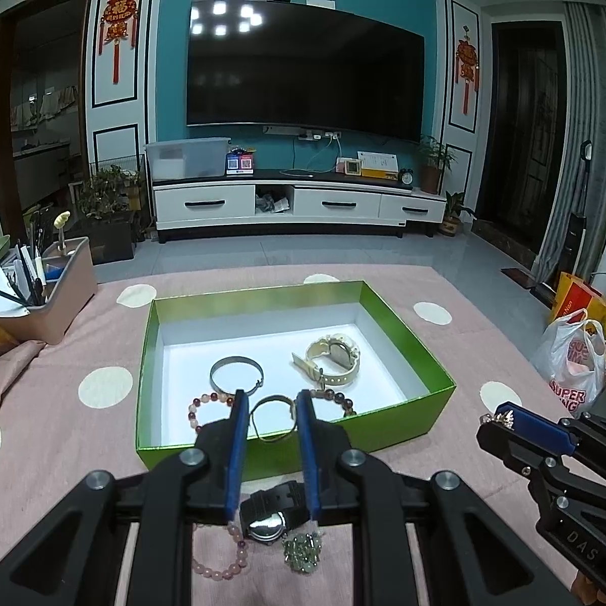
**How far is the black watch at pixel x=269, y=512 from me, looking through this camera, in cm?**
That's 17.4 cm.

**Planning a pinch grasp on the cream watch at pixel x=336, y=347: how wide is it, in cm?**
Close to 6.6 cm.

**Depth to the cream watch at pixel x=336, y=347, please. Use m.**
It's roughly 0.357 m from the lens.

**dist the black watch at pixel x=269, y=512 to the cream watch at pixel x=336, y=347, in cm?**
Close to 22.0 cm.

